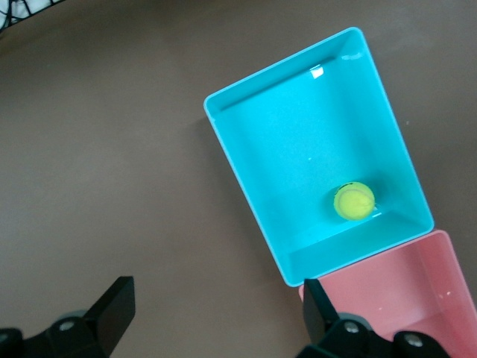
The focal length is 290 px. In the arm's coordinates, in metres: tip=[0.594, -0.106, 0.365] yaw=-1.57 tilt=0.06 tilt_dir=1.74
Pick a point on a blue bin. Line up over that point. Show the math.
Blue bin: at (305, 127)
Spot straight below the gripper: (244, 187)
Error right in the picture ≈ 0.111 m
Error up in the picture ≈ 0.107 m
Picture right, in the arm's axes = (cos(yaw), sin(yaw)) = (cos(-1.57), sin(-1.57)) = (0.001, -1.000)
Picture up, in the arm's axes = (-sin(yaw), cos(yaw)) = (1.000, 0.001)
Move = error right · picture right + error up · picture up = 0.111 · (0.001, -1.000) + 0.107 · (1.000, 0.001) = (0.107, -0.111) m
Target = tip + move = (0.594, -0.106) + (0.107, -0.111) = (0.701, -0.217) m
Length of the move = √(0.107² + (-0.111)²) = 0.154 m
Lined up before the move (within 0.02 m)? 0.154 ≥ 0.02, so no
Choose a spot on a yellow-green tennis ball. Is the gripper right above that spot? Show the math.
Yellow-green tennis ball: at (353, 197)
Spot straight below the gripper: (244, 187)
Error right in the picture ≈ 0.181 m
Error up in the picture ≈ -0.010 m
Picture right, in the arm's axes = (cos(yaw), sin(yaw)) = (cos(-1.57), sin(-1.57)) = (0.001, -1.000)
Picture up, in the arm's axes = (-sin(yaw), cos(yaw)) = (1.000, 0.001)
Move = error right · picture right + error up · picture up = 0.181 · (0.001, -1.000) + (-0.010) · (1.000, 0.001) = (-0.010, -0.181) m
Target = tip + move = (0.594, -0.106) + (-0.010, -0.181) = (0.584, -0.287) m
Length of the move = √((-0.010)² + (-0.181)²) = 0.181 m
Lined up (within 0.02 m)? 0.181 ≥ 0.02, so no
